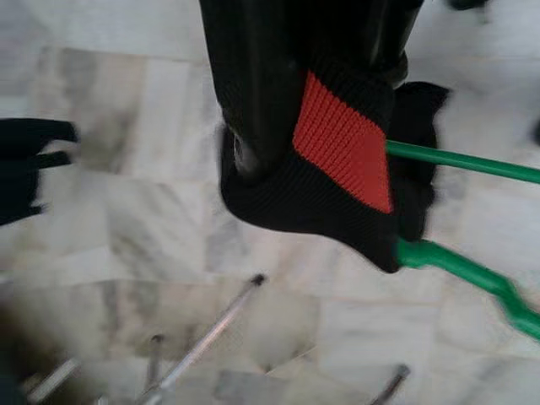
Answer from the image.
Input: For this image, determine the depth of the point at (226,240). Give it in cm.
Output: 90
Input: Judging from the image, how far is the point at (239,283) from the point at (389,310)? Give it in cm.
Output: 40
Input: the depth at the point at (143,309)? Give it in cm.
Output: 107
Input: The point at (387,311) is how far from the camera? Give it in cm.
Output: 86
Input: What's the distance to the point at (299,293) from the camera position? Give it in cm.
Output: 90
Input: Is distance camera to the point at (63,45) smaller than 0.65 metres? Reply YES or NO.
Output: NO
